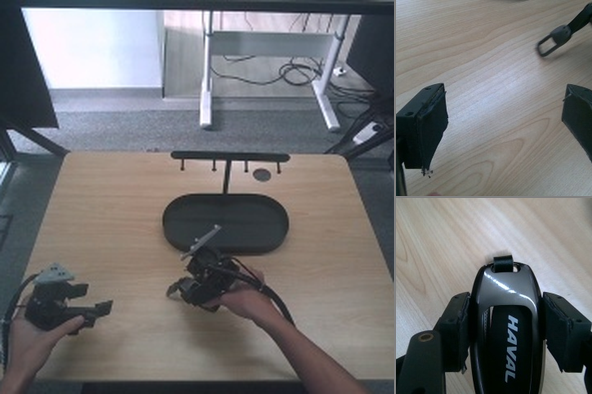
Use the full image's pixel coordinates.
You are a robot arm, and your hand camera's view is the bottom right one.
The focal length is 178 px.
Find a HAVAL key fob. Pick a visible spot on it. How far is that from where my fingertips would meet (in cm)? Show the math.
Where the fingertips would meet: at (505, 306), depth ≈ 11.2 cm
HAVAL key fob: at (506, 320), depth ≈ 8.2 cm
Forward = object depth - fingertip depth = 8.2 - 11.2 = -3.0 cm
Right of the fingertips ≈ -0.2 cm
Down from the fingertips ≈ 0.5 cm
Total distance = √(forward² + right² + down²) = √((-3.0)² + (-0.2)² + 0.5²) = 3.0 cm
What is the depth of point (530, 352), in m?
0.081
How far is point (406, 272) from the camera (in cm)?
17.5
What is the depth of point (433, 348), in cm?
6.0
